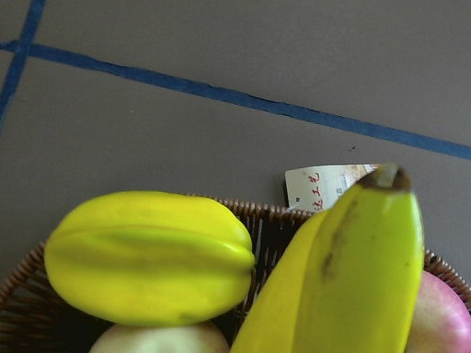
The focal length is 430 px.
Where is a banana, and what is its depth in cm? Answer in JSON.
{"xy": [364, 266], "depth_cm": 11.0}
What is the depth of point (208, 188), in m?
0.30
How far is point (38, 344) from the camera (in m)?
0.25
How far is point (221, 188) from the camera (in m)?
0.30
